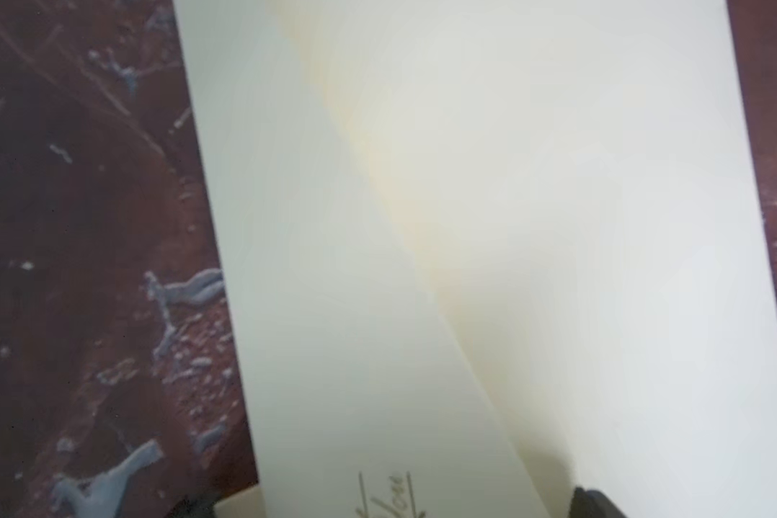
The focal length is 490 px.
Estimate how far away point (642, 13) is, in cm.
10.1
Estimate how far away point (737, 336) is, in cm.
10.2
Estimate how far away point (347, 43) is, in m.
0.099
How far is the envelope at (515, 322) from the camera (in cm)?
10.2
